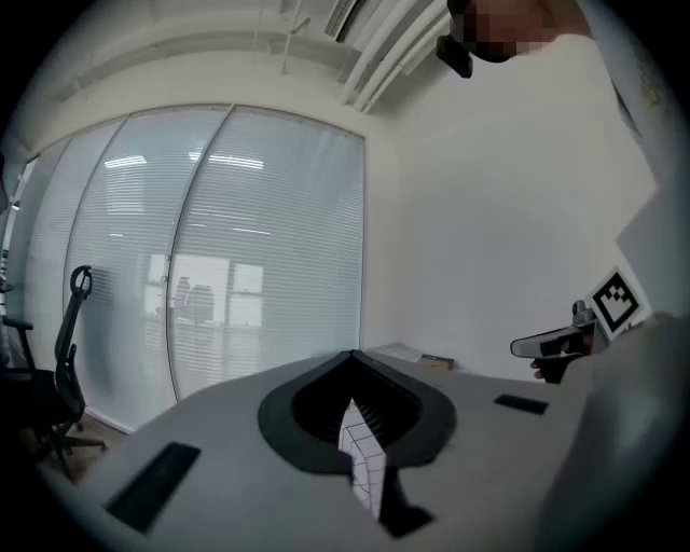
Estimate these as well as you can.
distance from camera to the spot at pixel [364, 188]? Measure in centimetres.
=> around 103.3 cm
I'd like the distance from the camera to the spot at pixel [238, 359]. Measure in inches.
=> around 26.3 in
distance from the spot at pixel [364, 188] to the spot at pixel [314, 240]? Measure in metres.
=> around 0.533 m
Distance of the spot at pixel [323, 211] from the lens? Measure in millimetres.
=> around 904 mm
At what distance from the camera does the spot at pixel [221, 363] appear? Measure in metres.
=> around 0.629 m
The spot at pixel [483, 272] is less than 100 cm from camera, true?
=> yes
